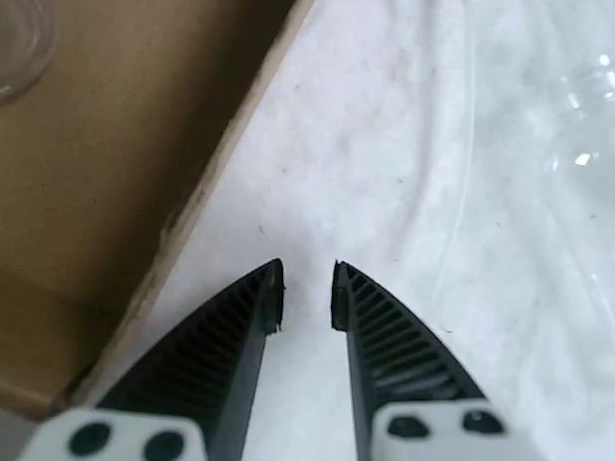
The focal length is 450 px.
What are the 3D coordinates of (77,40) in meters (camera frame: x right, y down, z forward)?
(-0.074, -0.062, 0.148)

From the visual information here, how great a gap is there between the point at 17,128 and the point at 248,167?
0.074 m

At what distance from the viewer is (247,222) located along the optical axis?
0.166 m

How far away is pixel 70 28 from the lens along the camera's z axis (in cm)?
14.7

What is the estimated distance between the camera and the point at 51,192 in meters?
0.148

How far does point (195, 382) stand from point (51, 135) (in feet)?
0.332

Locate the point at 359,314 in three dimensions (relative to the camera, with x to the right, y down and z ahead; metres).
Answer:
(0.013, 0.021, 0.113)

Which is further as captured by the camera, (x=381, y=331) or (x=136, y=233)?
(x=136, y=233)

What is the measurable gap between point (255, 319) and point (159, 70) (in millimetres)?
95

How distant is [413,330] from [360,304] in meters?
0.016

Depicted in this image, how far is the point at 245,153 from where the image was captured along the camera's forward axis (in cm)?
16.7

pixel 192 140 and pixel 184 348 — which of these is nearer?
pixel 184 348

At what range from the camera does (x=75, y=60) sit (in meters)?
0.148

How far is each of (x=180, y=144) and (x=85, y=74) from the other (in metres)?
0.036

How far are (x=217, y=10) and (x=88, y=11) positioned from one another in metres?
0.041

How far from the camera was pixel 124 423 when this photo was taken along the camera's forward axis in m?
0.079

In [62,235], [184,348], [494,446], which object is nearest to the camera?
[494,446]

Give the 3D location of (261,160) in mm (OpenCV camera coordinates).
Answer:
(-17, -26, 167)

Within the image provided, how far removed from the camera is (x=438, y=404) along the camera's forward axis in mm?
84

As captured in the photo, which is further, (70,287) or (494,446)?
(70,287)

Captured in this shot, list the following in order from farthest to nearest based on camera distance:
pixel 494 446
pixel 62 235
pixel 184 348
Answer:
pixel 62 235, pixel 184 348, pixel 494 446

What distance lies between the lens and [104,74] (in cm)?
15.1

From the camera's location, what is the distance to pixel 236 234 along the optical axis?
0.541 feet
